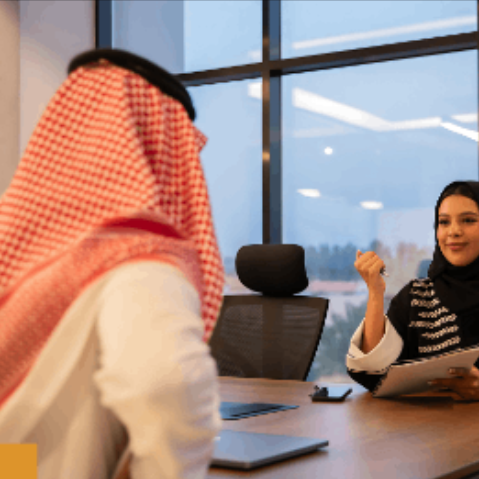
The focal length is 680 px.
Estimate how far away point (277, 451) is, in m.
1.175
